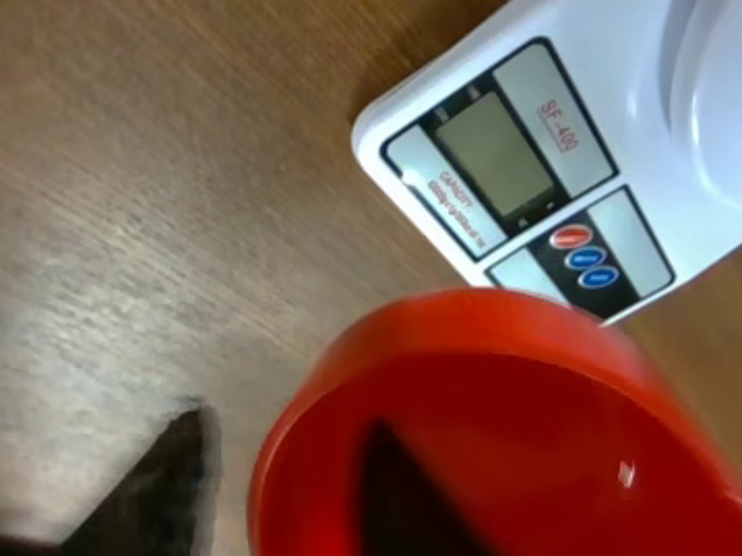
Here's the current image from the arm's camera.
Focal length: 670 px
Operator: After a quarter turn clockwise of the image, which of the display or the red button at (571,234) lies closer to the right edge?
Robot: The display.
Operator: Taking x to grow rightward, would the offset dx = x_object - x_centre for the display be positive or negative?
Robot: Positive.
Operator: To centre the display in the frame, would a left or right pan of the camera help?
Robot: Right.
